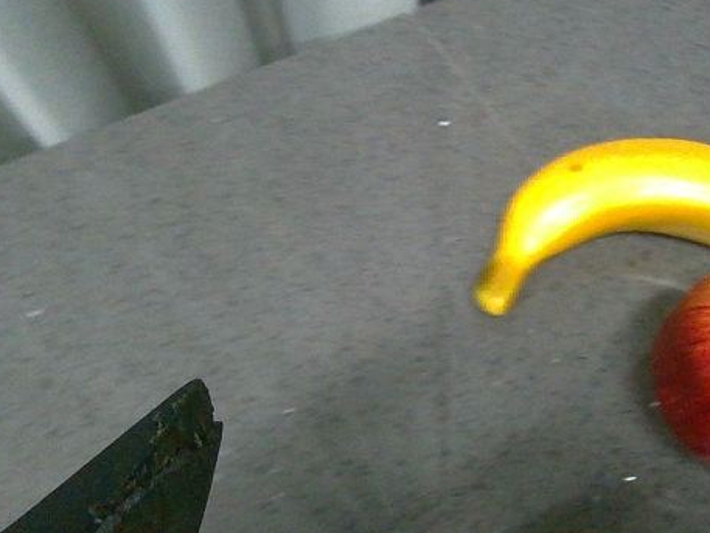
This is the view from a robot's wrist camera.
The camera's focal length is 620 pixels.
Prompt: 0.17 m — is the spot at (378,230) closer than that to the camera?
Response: no

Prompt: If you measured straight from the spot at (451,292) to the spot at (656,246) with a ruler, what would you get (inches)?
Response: 3.8 in

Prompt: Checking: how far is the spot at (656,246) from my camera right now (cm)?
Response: 27.4 cm

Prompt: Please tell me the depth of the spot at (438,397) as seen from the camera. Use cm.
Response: 25.1 cm

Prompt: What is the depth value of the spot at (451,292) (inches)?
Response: 10.8 in

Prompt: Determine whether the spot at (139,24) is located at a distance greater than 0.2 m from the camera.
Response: yes

